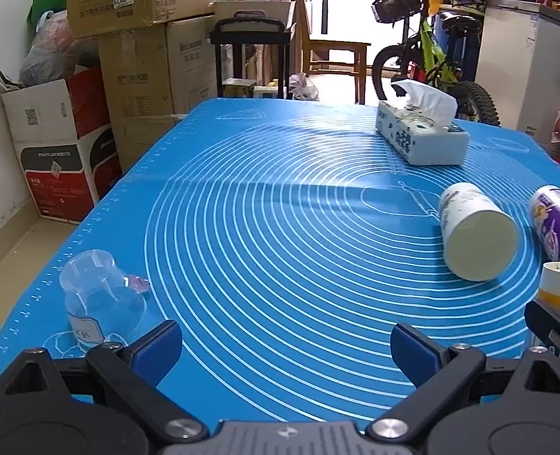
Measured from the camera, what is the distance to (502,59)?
1277mm

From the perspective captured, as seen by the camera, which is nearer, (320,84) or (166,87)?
(166,87)

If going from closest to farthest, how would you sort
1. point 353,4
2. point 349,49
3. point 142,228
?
1. point 142,228
2. point 349,49
3. point 353,4

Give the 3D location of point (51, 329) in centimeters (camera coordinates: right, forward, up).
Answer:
(-17.8, 22.2, -7.7)

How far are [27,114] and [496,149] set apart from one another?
1220mm

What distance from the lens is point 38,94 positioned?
0.800 meters

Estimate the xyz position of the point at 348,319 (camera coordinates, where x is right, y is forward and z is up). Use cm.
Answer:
(4.8, 23.8, -6.4)

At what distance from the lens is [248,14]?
0.749 m

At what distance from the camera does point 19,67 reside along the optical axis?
2.850 ft

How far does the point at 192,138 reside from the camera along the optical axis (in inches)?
19.58

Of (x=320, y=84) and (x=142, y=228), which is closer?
(x=142, y=228)

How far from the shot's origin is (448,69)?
0.971 meters

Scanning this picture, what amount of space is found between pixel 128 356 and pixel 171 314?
14.7 cm

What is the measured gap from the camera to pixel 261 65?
1.495 metres

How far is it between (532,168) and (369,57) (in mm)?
1517

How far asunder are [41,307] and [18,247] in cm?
105.5

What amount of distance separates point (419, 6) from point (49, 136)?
4.842 feet

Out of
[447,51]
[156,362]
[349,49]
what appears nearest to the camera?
[156,362]

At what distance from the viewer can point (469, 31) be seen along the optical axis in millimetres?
817

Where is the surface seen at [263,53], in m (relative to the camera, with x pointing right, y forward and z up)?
(-0.081, 1.470, 0.797)

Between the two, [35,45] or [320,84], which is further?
[320,84]

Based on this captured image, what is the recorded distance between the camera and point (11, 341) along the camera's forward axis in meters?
0.208
